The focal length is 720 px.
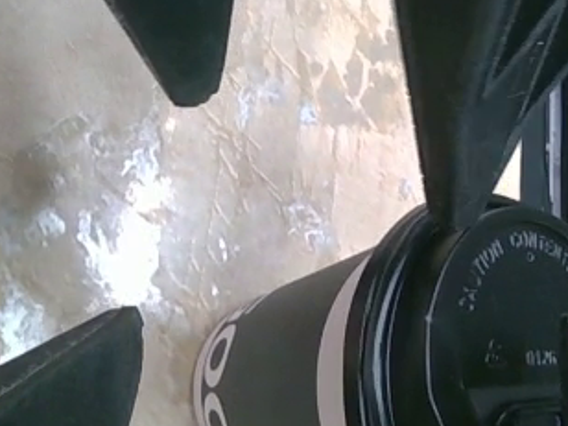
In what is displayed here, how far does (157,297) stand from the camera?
0.241 m

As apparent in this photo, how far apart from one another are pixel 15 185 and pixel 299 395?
117 mm

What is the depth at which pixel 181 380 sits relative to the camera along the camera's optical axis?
23.9 centimetres

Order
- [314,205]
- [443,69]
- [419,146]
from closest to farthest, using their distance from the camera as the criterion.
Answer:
[443,69] → [419,146] → [314,205]

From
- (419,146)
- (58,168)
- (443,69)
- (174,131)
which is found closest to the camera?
(443,69)

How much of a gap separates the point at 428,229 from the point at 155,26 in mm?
79

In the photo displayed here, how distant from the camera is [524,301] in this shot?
14.8cm

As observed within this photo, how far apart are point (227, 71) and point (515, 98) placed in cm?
16.0

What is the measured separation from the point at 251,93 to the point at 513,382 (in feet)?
0.551

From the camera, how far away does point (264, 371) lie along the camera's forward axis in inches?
7.13

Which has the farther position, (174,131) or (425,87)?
(174,131)

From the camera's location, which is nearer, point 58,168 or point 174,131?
point 58,168

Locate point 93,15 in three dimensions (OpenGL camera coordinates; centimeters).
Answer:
(-6.3, 6.6, -25.1)

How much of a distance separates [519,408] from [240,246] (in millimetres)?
140

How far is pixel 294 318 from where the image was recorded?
17.6 centimetres

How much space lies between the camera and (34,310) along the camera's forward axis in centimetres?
22.3

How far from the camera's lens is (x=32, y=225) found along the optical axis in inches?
8.95

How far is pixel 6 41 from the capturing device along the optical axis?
0.235 meters

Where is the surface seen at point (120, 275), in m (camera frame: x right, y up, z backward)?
(-0.051, -0.020, -0.237)

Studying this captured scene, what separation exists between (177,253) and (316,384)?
0.349 feet

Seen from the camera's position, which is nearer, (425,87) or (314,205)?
(425,87)

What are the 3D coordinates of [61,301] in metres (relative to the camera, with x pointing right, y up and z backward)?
(-0.066, -0.027, -0.227)

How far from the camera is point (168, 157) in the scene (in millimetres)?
254
